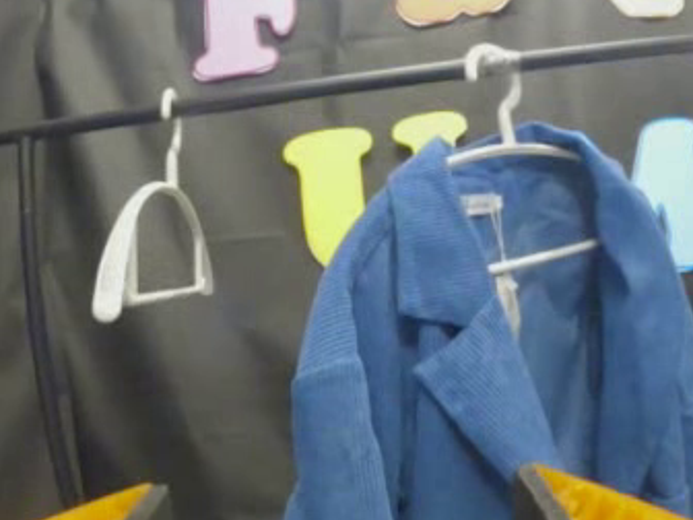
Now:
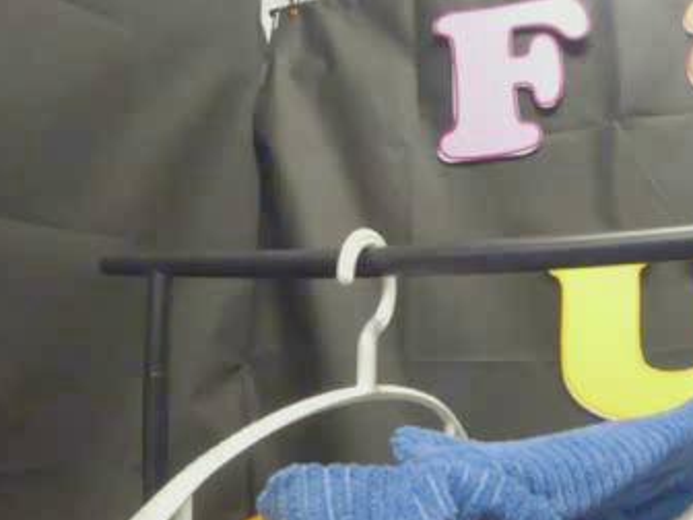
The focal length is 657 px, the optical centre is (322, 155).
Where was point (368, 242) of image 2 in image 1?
[174, 96]
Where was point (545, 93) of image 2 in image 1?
[281, 23]
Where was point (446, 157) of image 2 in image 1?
[199, 77]
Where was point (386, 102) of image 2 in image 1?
[148, 34]
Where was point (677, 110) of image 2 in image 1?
[387, 35]
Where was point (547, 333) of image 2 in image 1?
[291, 211]
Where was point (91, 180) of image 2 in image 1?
out of view
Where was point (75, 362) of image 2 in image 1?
out of view
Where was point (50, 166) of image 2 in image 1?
out of view
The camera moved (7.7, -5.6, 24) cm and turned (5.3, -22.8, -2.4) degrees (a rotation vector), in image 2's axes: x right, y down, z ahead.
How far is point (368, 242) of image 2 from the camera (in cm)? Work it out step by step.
Match in image 1: (174, 96)
Lens distortion: too large to triangulate
Depth ≈ 34.1 cm
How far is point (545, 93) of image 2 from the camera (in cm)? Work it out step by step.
Match in image 1: (281, 23)
Lens distortion: too large to triangulate
Depth ≈ 103.3 cm
